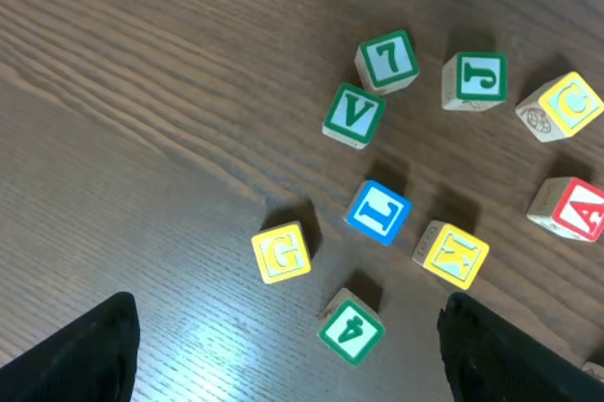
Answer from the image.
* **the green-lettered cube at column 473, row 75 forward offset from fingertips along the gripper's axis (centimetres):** 18
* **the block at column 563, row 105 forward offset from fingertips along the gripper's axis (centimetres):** 17
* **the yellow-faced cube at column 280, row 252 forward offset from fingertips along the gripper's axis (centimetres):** 14
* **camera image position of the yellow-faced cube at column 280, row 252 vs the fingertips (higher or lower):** higher
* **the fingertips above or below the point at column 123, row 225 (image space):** below
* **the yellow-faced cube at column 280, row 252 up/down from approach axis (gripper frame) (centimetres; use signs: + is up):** -9
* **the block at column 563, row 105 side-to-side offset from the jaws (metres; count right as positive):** 0.17
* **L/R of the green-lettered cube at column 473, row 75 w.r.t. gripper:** right
